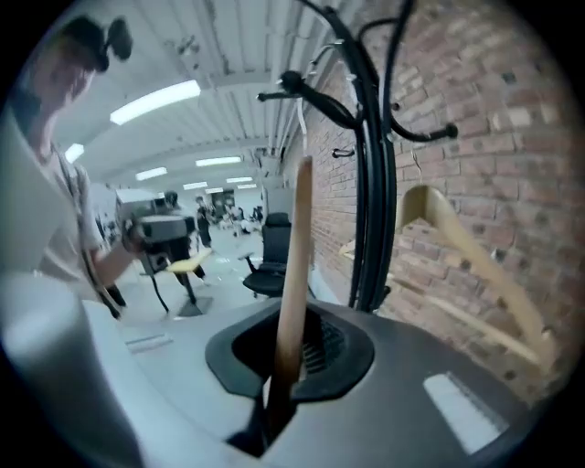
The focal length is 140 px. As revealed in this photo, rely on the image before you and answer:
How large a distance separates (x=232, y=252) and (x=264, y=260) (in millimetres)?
1913

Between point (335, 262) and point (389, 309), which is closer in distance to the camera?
point (389, 309)

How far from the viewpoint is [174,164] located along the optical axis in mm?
3007

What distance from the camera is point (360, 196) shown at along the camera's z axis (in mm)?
178

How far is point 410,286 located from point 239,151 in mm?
4110

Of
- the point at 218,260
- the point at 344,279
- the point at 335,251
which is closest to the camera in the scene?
the point at 344,279

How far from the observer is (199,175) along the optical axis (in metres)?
3.719

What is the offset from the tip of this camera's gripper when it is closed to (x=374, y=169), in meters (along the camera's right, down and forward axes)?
(0.105, -0.133, 0.042)

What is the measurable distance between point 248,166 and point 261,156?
581mm

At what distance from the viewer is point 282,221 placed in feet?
5.551

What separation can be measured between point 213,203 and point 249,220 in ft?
4.406

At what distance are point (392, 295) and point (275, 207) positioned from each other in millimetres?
1803

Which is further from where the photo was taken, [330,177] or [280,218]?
[280,218]

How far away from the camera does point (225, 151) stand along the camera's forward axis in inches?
114.43

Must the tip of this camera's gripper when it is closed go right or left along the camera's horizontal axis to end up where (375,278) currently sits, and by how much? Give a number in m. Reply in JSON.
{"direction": "right", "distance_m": 0.121}

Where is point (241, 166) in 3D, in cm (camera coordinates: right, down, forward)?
(-161.3, -202.6, 376.6)

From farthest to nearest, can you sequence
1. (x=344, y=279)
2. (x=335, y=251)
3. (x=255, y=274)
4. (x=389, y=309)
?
(x=255, y=274) > (x=335, y=251) > (x=344, y=279) > (x=389, y=309)

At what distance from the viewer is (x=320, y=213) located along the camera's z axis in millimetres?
1470

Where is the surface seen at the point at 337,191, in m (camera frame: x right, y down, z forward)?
(0.338, -0.338, 1.045)

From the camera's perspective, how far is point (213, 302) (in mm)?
1711

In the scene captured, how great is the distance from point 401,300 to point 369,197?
2.155ft

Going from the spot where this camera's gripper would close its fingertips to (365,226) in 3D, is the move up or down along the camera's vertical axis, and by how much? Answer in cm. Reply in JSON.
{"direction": "up", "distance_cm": 6.4}

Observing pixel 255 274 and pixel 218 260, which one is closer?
pixel 255 274

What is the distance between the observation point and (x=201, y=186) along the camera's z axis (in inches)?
150.30

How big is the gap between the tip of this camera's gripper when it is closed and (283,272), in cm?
158.4

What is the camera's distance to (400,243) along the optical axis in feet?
1.736

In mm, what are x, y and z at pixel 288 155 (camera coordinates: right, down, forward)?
(-152, -1723, 2799)
